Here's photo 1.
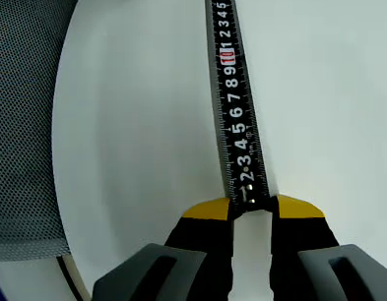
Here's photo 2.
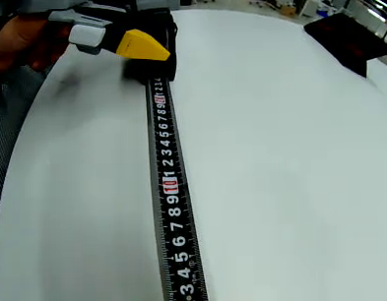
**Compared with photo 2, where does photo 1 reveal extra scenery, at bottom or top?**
bottom

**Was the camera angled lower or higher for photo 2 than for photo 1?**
higher

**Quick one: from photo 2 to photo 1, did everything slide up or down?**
up

